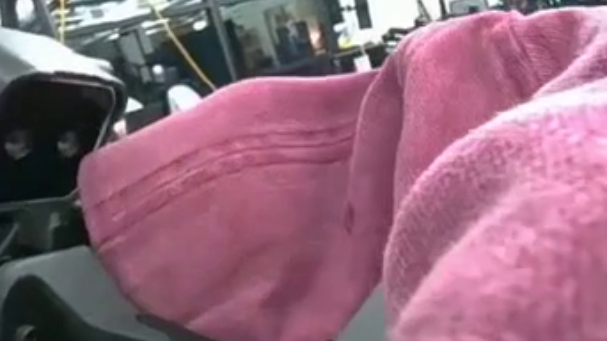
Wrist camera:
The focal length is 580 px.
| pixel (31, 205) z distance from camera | 19.3 centimeters. |
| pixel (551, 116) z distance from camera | 7.0 centimeters. |
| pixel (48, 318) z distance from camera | 15.3 centimeters. |
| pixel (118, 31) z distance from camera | 498.8 centimeters. |
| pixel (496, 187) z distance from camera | 6.9 centimeters. |
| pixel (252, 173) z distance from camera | 16.4 centimeters. |
